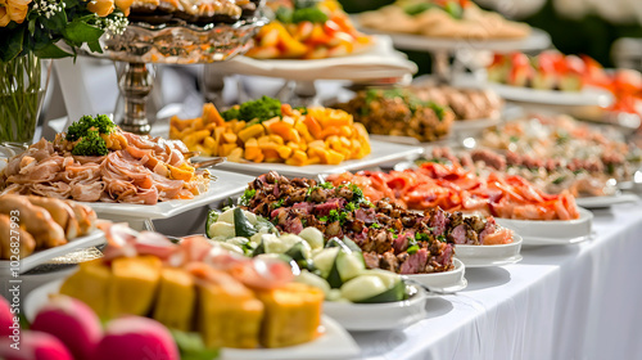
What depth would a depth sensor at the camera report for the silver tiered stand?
approx. 1.78 metres
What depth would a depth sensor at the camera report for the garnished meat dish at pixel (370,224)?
approx. 1.52 metres
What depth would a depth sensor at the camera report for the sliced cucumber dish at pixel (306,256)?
approx. 1.36 metres
